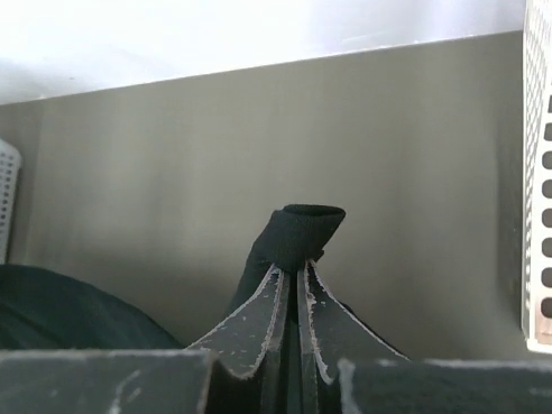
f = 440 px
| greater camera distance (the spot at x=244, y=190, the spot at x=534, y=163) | the spot at x=244, y=190 |
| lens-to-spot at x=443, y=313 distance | 36.8 centimetres |
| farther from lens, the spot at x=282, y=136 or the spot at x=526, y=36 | the spot at x=282, y=136 |
